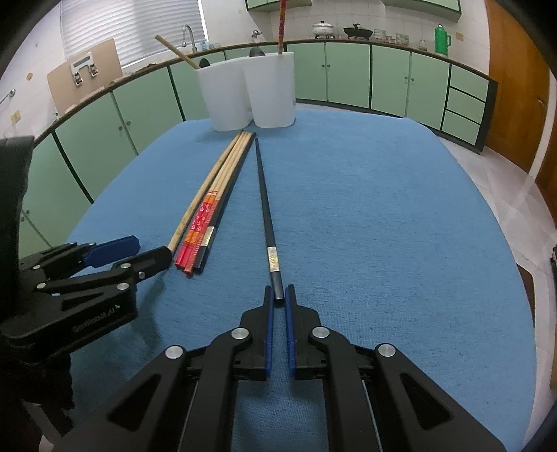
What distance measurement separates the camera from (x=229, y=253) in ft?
0.509

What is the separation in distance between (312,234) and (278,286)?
0.051m

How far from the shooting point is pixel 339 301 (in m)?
0.121

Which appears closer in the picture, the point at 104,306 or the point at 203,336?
the point at 104,306

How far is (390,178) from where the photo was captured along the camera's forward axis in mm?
194

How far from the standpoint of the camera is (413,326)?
0.101m

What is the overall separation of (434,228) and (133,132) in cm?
154.5

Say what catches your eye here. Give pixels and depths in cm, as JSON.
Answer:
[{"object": "blue cloth", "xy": [383, 209], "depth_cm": 16.6}, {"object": "white holder", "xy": [251, 94], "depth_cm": 26.8}]

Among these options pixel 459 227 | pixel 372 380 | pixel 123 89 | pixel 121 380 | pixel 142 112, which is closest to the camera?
pixel 372 380

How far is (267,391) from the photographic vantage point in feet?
0.298

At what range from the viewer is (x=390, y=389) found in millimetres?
44

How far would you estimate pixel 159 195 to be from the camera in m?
0.225

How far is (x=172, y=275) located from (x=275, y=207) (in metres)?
0.101

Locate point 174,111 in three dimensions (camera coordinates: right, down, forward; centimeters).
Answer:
(-73.6, -88.7, 120.3)

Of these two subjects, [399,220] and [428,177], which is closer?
[399,220]

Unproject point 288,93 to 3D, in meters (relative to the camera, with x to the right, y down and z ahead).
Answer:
(0.015, -0.209, 0.261)

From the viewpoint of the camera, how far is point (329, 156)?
0.229 meters

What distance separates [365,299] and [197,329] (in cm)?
10.5
